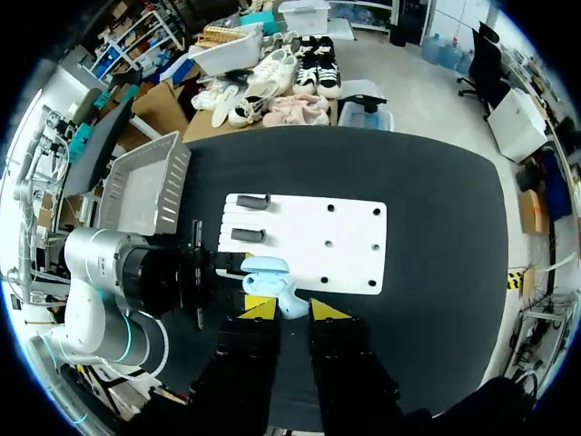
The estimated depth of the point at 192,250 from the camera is 7.7 inches.
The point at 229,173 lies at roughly 14.9 inches from the camera.
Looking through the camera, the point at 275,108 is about 21.5 inches away.
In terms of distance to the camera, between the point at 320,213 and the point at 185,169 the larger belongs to the point at 185,169.
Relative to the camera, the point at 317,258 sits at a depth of 12.3 inches.
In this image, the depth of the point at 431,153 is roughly 12.5 inches.
